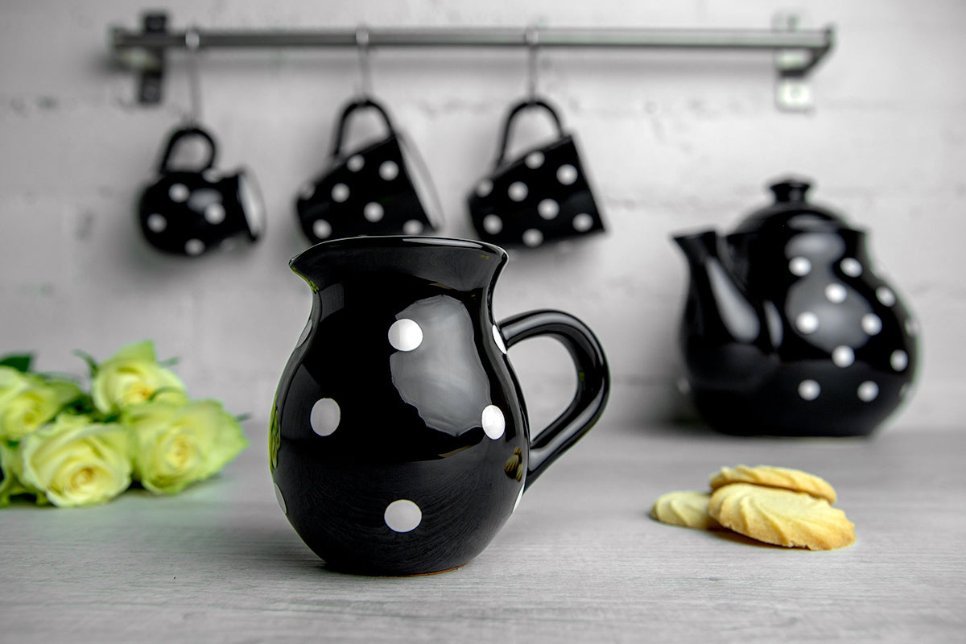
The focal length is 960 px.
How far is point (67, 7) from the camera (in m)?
0.916
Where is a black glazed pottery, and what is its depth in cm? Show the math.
Location: (414, 405)
Edge pixels: (377, 572), (452, 240)
Apparent span = √((452 - 377)² + (572 - 240)²) = 340 px
Actual span ≈ 15.5 cm
Depth = focal length × actual span / apparent span = 960 × 15.5 / 340 = 43.8 cm
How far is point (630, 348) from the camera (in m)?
0.914
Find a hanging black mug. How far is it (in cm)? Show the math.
Location: (534, 192)
Edge pixels: (501, 242), (571, 136)
Apparent span = √((571 - 501)² + (242 - 136)²) = 127 px
Actual span ≈ 11.1 cm
Depth = focal length × actual span / apparent span = 960 × 11.1 / 127 = 83.9 cm
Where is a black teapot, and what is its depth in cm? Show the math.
Location: (793, 324)
Edge pixels: (733, 232), (864, 432)
Apparent span = √((864 - 733)² + (432 - 232)²) = 239 px
Actual span ≈ 18.9 cm
Depth = focal length × actual span / apparent span = 960 × 18.9 / 239 = 75.9 cm
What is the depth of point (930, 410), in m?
0.912
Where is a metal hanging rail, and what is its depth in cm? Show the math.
Location: (469, 37)
Edge pixels: (110, 37), (829, 43)
Apparent span = √((829 - 110)² + (43 - 37)²) = 719 px
Actual span ≈ 65.6 cm
Depth = focal length × actual span / apparent span = 960 × 65.6 / 719 = 87.6 cm
